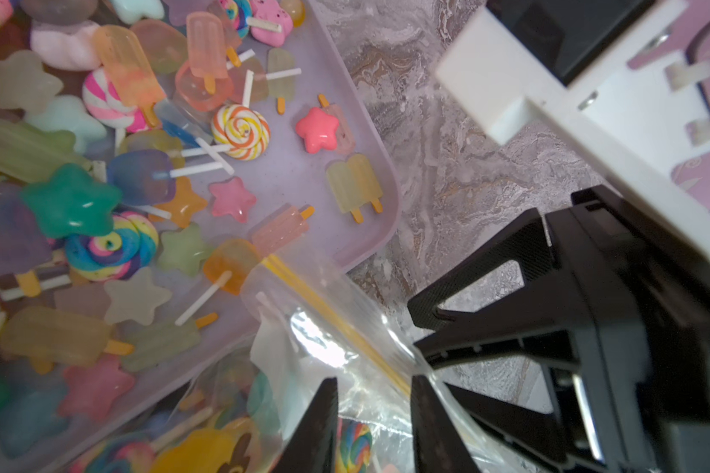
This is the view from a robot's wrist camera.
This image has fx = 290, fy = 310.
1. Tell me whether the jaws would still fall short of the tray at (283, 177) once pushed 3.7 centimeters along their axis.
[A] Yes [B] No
A
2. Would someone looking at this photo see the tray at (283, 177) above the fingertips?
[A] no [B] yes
B
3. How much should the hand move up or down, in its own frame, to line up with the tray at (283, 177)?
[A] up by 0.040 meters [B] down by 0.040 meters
A
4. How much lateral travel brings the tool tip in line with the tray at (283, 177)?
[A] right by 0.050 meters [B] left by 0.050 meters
B
